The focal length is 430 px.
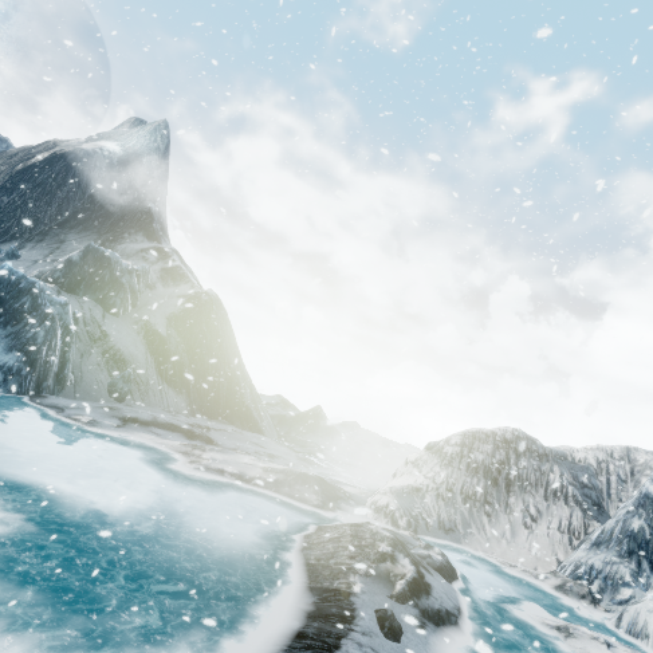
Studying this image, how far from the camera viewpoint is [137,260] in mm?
40201

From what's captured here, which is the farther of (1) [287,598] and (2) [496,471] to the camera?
(2) [496,471]

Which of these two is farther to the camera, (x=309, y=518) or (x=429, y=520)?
(x=429, y=520)

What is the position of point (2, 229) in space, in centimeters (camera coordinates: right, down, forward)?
(-2843, -828, 3921)

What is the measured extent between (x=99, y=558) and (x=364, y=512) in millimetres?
10501

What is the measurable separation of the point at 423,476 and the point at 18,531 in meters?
15.3

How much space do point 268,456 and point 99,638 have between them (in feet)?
56.4

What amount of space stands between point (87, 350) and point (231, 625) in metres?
24.9

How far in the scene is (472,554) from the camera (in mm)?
14554

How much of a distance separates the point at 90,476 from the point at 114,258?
83.3 feet

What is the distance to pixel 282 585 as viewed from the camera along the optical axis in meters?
7.73

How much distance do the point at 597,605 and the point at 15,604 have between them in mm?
14292

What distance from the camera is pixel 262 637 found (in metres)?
5.74

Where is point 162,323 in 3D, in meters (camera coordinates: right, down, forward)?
(-12.51, -0.06, 33.42)

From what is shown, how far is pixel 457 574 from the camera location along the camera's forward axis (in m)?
11.3

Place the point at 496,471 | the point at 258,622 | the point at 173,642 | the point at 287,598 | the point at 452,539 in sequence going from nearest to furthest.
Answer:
the point at 173,642, the point at 258,622, the point at 287,598, the point at 452,539, the point at 496,471

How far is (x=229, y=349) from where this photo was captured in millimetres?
37435

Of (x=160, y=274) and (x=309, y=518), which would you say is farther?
(x=160, y=274)

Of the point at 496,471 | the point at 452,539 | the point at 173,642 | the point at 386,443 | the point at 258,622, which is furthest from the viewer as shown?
the point at 386,443

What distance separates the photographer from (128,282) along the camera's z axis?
33481 millimetres

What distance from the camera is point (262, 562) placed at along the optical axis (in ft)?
28.9

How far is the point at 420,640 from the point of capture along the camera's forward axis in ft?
21.7

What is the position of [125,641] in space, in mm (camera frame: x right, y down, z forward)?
(-2486, 3917, 5149)
